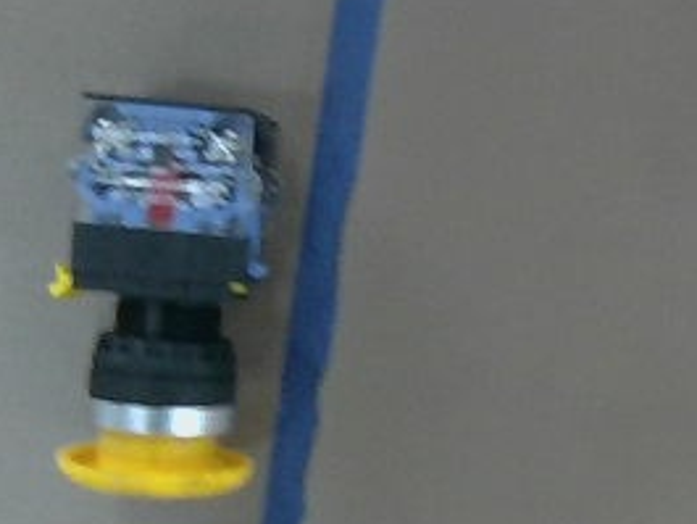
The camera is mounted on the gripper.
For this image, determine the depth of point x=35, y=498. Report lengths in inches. 11in
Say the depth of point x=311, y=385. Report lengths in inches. 11in
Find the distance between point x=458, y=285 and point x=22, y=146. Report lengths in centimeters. 10cm
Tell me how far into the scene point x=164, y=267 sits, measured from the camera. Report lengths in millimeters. 239mm
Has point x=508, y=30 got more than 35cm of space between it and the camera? no
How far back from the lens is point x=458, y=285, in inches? 10in
